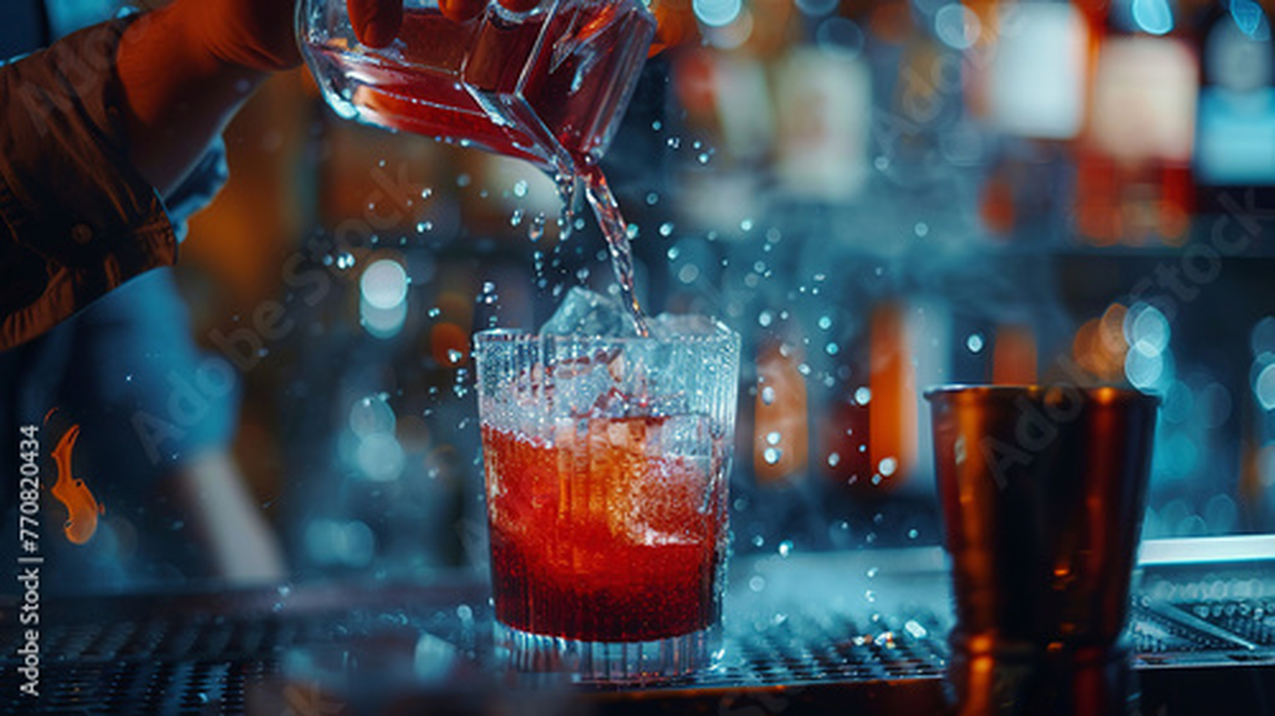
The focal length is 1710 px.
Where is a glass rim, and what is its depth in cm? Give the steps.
Pixel: (582, 340)
Opposite edges: (475, 340), (738, 337)
Apparent size = sqrt((738 - 475)**2 + (340 - 337)**2) = 263 px
Actual size ~ 8.5 cm
Distance from the camera = focal length * actual size / apparent size = 1710 * 8.5 / 263 = 55.3 cm
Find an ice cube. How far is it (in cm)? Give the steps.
Pixel: (590, 317)
Opposite edges: (549, 319), (631, 319)
Apparent size = 631 - 549 = 82 px
Actual size ~ 3.1 cm
Distance from the camera = focal length * actual size / apparent size = 1710 * 3.1 / 82 = 64.6 cm
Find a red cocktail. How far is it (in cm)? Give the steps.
Pixel: (608, 498)
Opposite edges: (600, 337), (615, 679)
Apparent size = sqrt((615 - 600)**2 + (679 - 337)**2) = 342 px
Actual size ~ 10.5 cm
Distance from the camera = focal length * actual size / apparent size = 1710 * 10.5 / 342 = 52.5 cm
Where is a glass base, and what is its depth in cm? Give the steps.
Pixel: (608, 656)
Opposite edges: (495, 651), (720, 656)
Apparent size = sqrt((720 - 495)**2 + (656 - 651)**2) = 225 px
Actual size ~ 6.6 cm
Distance from the camera = focal length * actual size / apparent size = 1710 * 6.6 / 225 = 50.2 cm
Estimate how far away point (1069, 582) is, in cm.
48.8
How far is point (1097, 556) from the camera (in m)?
0.492
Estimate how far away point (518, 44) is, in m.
0.546
